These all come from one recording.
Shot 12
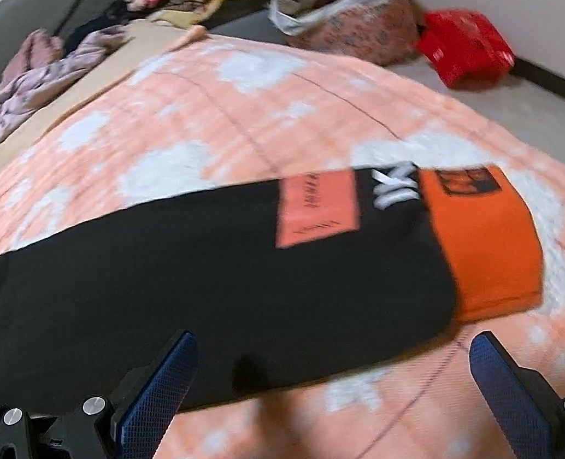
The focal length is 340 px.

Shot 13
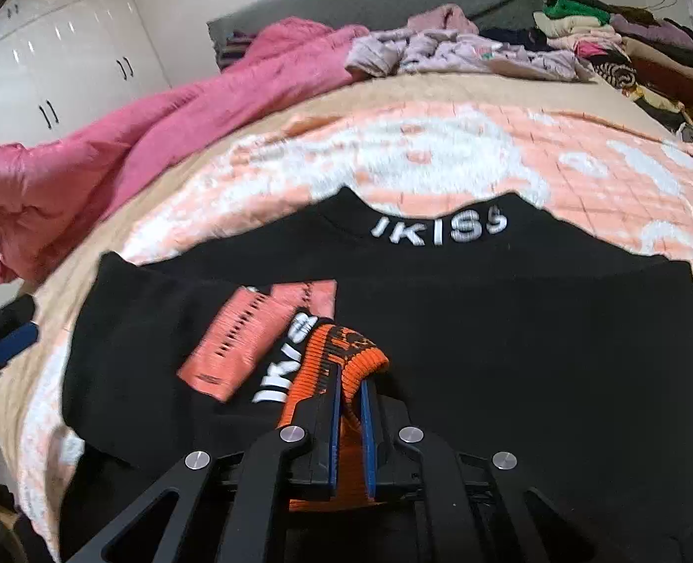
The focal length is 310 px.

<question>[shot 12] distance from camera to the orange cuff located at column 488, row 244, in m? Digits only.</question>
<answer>0.12</answer>
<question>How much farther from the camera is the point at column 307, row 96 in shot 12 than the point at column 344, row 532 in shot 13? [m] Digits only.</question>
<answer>0.16</answer>
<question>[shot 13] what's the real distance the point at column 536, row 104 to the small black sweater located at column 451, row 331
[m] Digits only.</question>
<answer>0.51</answer>
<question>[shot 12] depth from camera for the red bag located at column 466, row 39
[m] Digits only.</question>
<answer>0.90</answer>
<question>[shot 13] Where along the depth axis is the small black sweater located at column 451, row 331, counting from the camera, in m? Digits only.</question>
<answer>0.14</answer>
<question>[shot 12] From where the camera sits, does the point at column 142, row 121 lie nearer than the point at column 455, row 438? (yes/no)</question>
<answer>no</answer>
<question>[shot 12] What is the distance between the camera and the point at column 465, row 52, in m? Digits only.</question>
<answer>0.92</answer>
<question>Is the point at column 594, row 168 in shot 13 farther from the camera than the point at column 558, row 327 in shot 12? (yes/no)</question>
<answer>yes</answer>
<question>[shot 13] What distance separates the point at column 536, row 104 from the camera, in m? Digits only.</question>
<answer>0.39</answer>
